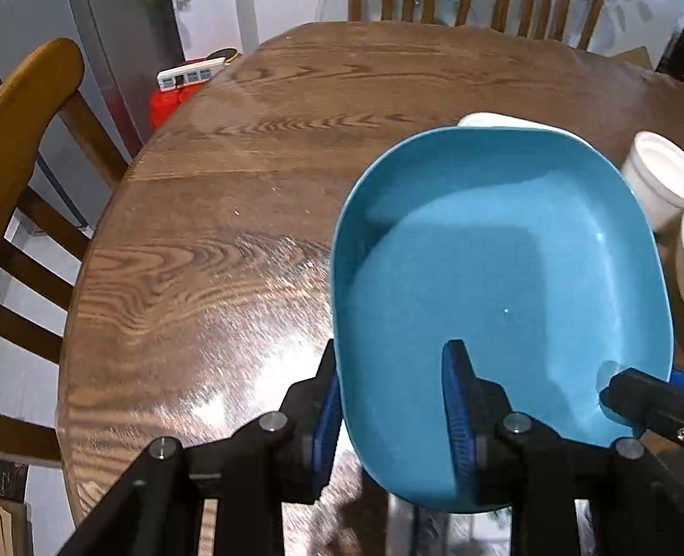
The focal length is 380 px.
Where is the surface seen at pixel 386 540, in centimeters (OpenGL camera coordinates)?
(1.8, -14.5, -16.9)

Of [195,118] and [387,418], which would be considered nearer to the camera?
[387,418]

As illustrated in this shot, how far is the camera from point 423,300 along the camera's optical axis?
5.00 inches

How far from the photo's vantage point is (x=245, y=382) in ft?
0.724

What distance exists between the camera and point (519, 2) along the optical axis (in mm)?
896

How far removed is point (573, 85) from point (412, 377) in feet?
1.597

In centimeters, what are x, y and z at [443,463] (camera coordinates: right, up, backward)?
(3.0, -6.0, -10.7)

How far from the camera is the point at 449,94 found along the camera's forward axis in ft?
1.187

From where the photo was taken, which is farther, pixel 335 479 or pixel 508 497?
pixel 335 479

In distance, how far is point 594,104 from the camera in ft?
1.198

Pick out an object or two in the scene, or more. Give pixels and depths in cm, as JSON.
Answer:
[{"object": "table", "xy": [205, 237], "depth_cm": 27.8}]

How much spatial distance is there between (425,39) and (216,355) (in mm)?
469

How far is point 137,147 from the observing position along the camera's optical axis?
3.293ft

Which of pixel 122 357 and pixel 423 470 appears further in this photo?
pixel 122 357

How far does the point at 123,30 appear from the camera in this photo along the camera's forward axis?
2.523ft

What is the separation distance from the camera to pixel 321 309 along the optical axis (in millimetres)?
244

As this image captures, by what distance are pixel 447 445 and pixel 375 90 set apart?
1.190 feet

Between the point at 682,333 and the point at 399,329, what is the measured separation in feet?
0.894
